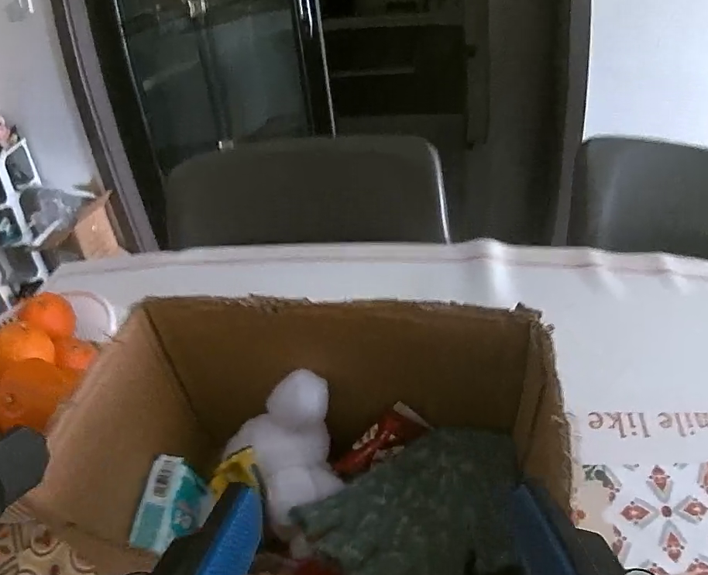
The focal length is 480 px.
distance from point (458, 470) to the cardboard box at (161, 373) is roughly 20 centimeters
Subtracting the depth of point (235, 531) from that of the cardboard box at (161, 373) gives 19 centimeters.
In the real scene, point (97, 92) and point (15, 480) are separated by 167 centimeters, point to point.
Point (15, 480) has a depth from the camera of 10 centimeters.
